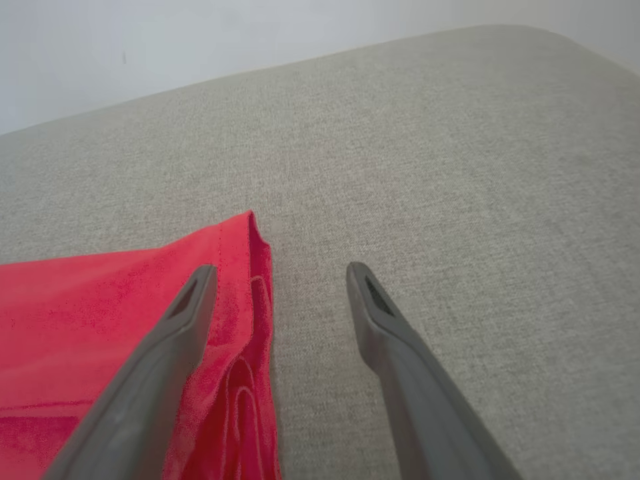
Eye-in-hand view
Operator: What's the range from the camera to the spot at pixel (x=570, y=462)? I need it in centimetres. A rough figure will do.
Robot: 10 cm
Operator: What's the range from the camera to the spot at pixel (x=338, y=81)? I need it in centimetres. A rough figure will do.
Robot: 27 cm
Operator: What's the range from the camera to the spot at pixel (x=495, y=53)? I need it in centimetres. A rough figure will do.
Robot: 29 cm
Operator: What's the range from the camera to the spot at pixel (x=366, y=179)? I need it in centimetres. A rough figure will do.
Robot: 18 cm
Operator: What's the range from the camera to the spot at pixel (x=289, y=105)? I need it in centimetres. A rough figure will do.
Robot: 25 cm
